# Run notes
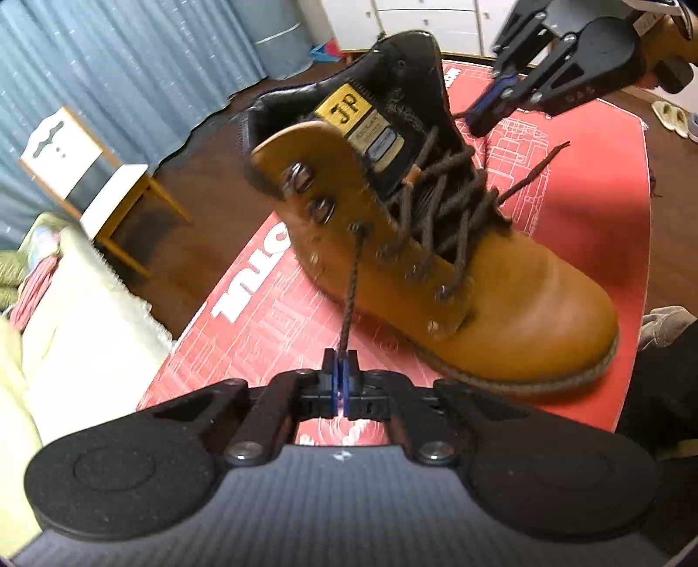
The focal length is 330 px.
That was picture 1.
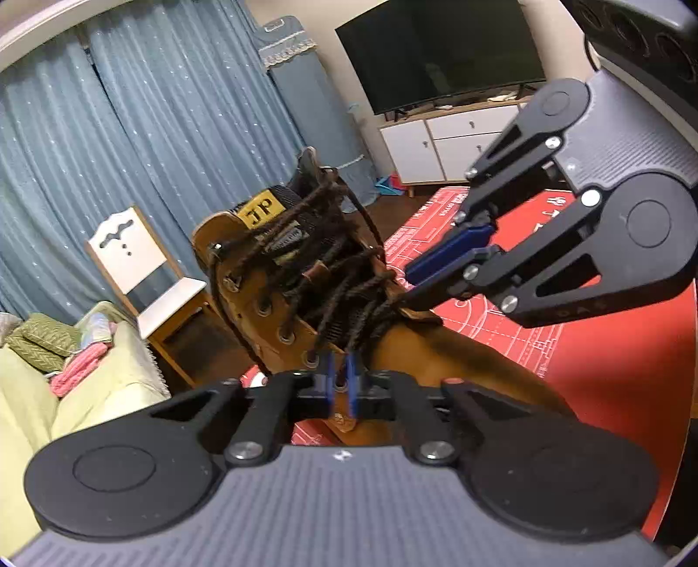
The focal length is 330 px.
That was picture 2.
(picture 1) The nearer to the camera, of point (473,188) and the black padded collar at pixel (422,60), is the black padded collar at pixel (422,60).
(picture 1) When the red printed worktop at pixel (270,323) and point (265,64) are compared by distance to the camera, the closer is the red printed worktop at pixel (270,323).
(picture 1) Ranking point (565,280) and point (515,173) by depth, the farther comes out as point (515,173).
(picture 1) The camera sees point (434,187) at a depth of 16.6 centimetres.
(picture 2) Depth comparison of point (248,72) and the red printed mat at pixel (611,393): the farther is point (248,72).
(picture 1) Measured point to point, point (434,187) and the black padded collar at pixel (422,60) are 7.1 centimetres apart.
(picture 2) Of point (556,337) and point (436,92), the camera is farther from point (436,92).
